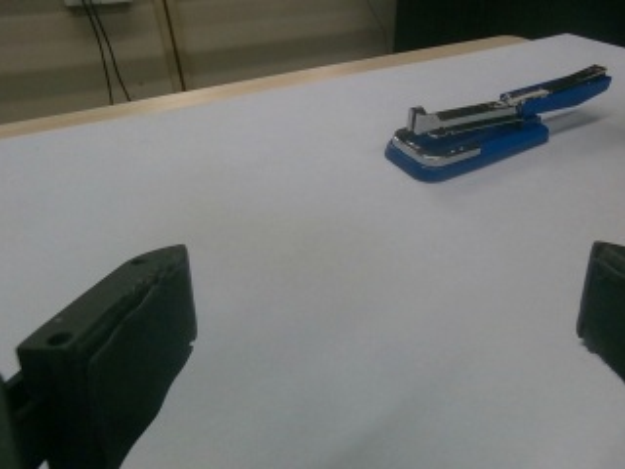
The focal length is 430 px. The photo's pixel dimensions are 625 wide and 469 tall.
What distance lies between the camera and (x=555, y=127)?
0.350m

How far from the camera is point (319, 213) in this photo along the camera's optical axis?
26.5 cm

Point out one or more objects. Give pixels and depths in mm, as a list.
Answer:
- stapler [497, 122]: 308 mm

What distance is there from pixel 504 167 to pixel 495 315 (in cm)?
14.7

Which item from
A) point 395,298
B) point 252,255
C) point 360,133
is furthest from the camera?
point 360,133

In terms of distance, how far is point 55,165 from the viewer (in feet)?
1.052

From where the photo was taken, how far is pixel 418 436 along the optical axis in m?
0.154

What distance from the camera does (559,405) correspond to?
16.0 cm

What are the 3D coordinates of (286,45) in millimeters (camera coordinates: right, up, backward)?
(-95, 697, -1577)

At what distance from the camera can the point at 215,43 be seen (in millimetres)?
1455

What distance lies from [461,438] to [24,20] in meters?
1.430

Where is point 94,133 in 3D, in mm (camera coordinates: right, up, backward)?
(-177, 82, -359)

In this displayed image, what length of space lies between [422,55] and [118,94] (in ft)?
3.585

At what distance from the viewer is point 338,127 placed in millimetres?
358

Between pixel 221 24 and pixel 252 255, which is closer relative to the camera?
pixel 252 255

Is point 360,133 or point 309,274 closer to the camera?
point 309,274

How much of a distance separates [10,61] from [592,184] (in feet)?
4.599

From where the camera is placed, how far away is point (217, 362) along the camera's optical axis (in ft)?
0.602
